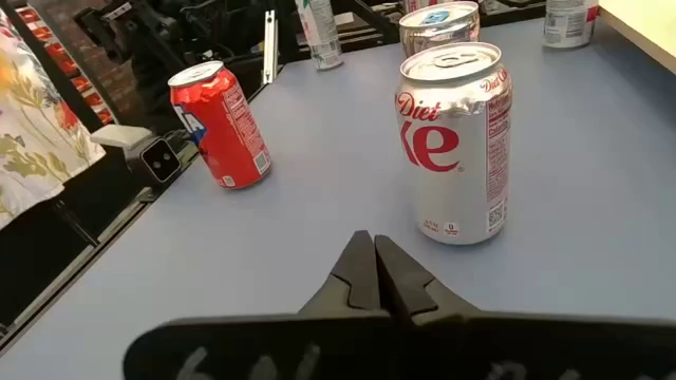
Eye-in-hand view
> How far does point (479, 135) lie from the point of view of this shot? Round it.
about 18 centimetres
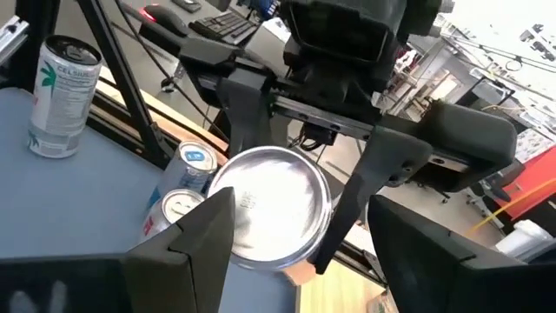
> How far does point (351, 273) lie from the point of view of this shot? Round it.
about 49 centimetres
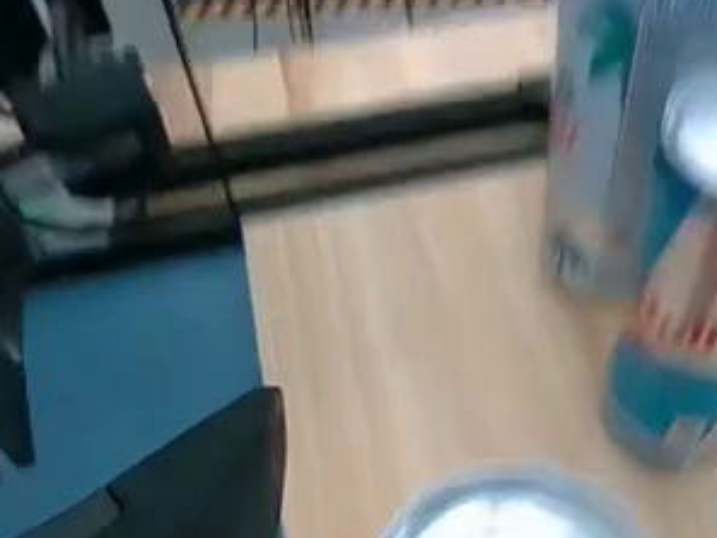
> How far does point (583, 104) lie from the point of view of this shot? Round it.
about 26 centimetres
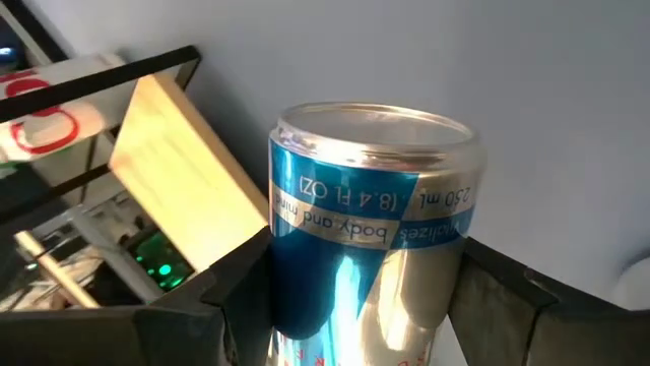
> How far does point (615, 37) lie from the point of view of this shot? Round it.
about 12 centimetres
